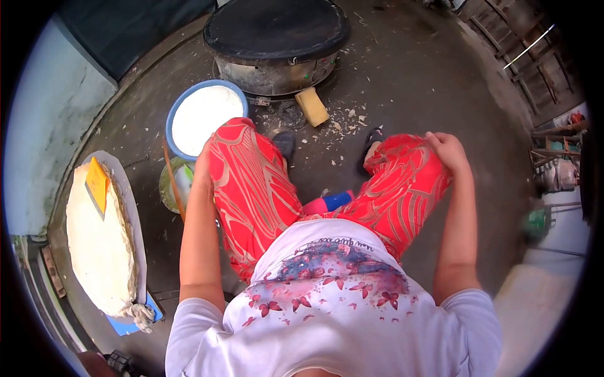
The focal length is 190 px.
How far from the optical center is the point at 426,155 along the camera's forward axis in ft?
1.16

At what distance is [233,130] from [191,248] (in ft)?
0.76

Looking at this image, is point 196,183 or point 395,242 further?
point 395,242

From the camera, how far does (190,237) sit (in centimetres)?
30.8

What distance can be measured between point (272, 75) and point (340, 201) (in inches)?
19.47

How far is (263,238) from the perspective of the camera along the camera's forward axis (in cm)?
35.8

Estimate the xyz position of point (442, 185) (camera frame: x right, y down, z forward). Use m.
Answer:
(0.307, 0.016, 0.338)

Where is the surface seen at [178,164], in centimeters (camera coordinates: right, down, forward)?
(-50.4, -5.7, 68.0)

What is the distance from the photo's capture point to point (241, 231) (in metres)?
0.35

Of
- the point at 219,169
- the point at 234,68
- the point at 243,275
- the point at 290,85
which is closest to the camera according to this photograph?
the point at 219,169

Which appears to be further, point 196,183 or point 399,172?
point 399,172

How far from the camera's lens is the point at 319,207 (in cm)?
54.7

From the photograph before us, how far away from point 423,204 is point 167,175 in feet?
2.86

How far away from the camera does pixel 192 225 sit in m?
0.32

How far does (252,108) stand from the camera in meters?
0.81

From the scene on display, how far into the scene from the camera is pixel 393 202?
0.38 meters

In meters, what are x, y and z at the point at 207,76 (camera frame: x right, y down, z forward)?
(-0.478, -0.523, 0.812)

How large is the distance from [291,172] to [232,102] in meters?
0.36

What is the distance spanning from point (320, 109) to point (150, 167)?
823 millimetres

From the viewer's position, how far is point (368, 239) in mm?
336

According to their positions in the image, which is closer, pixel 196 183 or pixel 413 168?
pixel 196 183

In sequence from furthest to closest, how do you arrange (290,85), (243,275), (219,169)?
(290,85), (243,275), (219,169)

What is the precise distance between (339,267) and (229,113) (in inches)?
24.72
